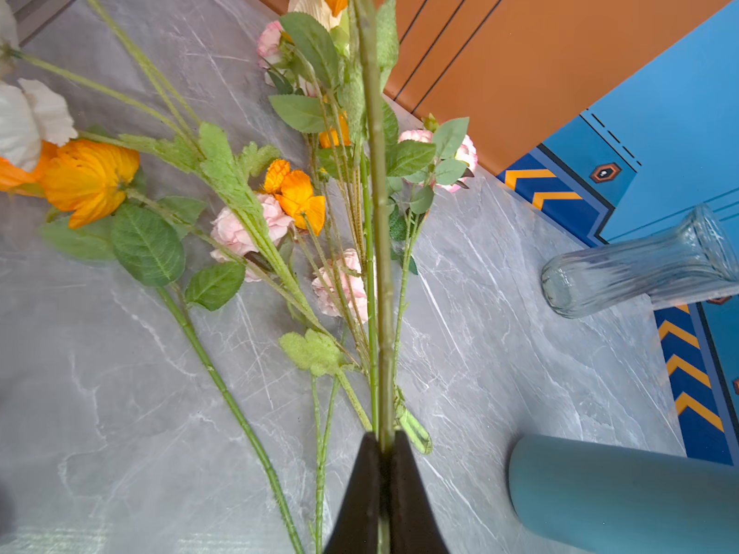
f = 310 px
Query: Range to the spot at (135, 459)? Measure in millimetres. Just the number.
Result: 221
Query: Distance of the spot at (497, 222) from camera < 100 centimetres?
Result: yes
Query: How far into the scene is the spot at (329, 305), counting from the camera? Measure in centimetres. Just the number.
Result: 31.7
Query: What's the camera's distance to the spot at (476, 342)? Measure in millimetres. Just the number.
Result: 408
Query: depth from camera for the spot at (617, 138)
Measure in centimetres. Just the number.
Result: 47.5
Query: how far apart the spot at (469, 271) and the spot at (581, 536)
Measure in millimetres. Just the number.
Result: 292
